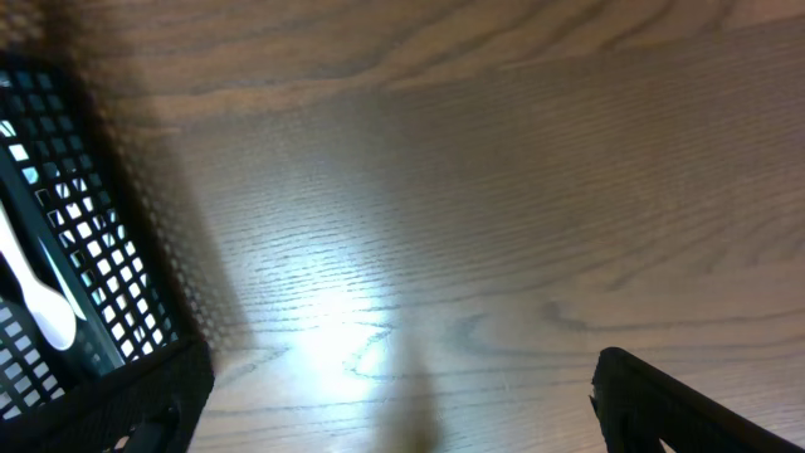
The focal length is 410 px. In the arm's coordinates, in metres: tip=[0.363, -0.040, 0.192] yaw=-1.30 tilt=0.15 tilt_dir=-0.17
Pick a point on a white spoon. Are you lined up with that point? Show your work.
White spoon: pixel (45, 302)
Going straight down, the gripper lands at: (381, 191)
Error right in the image ≈ -0.244 m
Error up in the image ≈ -0.080 m
Image right, in the arm's axes = (cos(yaw), sin(yaw)) = (cos(-1.30), sin(-1.30)) = (0.267, -0.964)
Image up, in the arm's axes = (-sin(yaw), cos(yaw)) = (0.964, 0.267)
Move = error right · image right + error up · image up = -0.244 · (0.267, -0.964) + (-0.080) · (0.964, 0.267) = (-0.142, 0.214) m
Target = tip + move = (0.363, -0.040) + (-0.142, 0.214) = (0.221, 0.174) m
Distance to move = √((-0.142)² + 0.214²) = 0.257 m
Lined up (within 0.02 m)? 0.257 ≥ 0.02, so no
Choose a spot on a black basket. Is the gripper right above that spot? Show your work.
Black basket: pixel (79, 224)
Going straight down, the gripper lands at: (381, 191)
Error right in the image ≈ -0.174 m
Error up in the image ≈ -0.008 m
Image right, in the arm's axes = (cos(yaw), sin(yaw)) = (cos(-1.30), sin(-1.30)) = (0.267, -0.964)
Image up, in the arm's axes = (-sin(yaw), cos(yaw)) = (0.964, 0.267)
Move = error right · image right + error up · image up = -0.174 · (0.267, -0.964) + (-0.008) · (0.964, 0.267) = (-0.054, 0.166) m
Target = tip + move = (0.363, -0.040) + (-0.054, 0.166) = (0.309, 0.126) m
Distance to move = √((-0.054)² + 0.166²) = 0.175 m
Lined up (within 0.02 m)? 0.175 ≥ 0.02, so no
